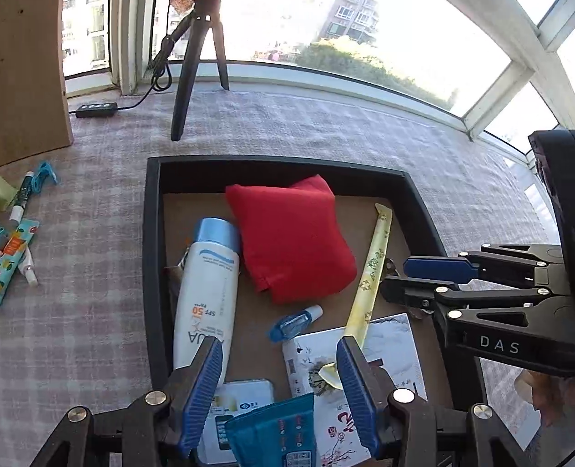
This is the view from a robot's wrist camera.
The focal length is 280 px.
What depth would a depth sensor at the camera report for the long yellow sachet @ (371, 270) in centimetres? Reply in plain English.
The distance between the lens and the long yellow sachet @ (371, 270) is 25.8 cm.

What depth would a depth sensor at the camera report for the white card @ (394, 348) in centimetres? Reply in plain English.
The distance between the lens and the white card @ (394, 348) is 21.9 cm.

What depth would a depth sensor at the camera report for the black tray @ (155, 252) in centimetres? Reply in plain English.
The distance between the lens and the black tray @ (155, 252) is 19.2 cm.

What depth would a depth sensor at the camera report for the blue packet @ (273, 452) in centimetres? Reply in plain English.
The distance between the lens and the blue packet @ (273, 452) is 15.1 cm.

